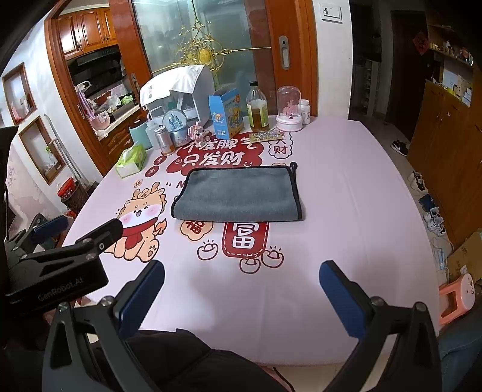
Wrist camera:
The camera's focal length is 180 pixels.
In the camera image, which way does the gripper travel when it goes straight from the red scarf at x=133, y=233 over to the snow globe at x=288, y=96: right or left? right
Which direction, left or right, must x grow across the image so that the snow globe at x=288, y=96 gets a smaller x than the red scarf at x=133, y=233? left
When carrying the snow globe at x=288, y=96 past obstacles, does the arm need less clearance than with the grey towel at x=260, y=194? yes
